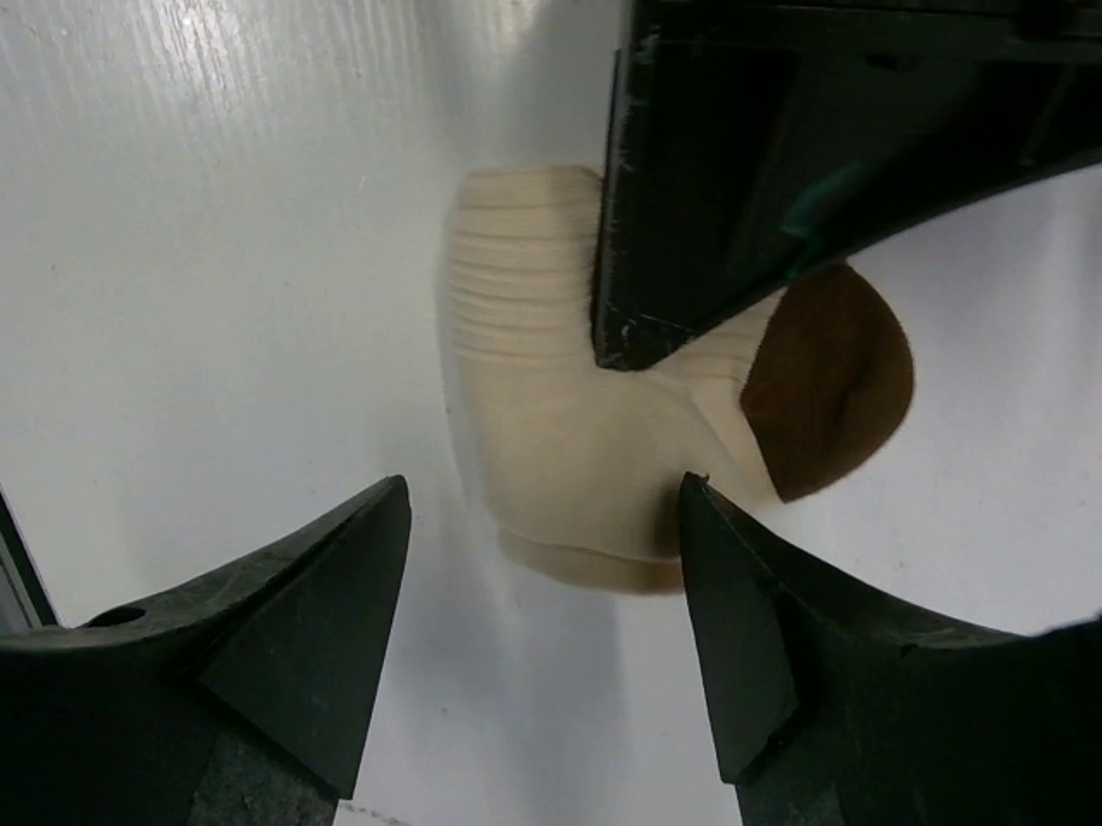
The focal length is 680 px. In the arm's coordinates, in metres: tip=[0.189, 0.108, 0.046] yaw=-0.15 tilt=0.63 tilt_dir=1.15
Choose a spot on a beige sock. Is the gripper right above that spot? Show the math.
Beige sock: at (588, 448)
Spot straight below the gripper: (532, 471)
Offset right in the picture ≈ 0.013 m
Offset up in the picture ≈ 0.006 m
Picture right, in the arm's axes = (cos(yaw), sin(yaw)) = (cos(-0.15), sin(-0.15)) = (0.989, -0.149)
Picture up, in the arm's axes = (-sin(yaw), cos(yaw)) = (0.149, 0.989)
Move = offset right * picture right + offset up * picture up = 0.013 * (0.989, -0.149) + 0.006 * (0.149, 0.989) = (0.014, 0.004) m
Target = tip + move = (0.189, 0.108) + (0.014, 0.004) = (0.203, 0.112) m
Distance to move = sqrt(0.014^2 + 0.004^2) = 0.015 m
Lined up (within 0.02 m)? 0.015 < 0.02, so yes
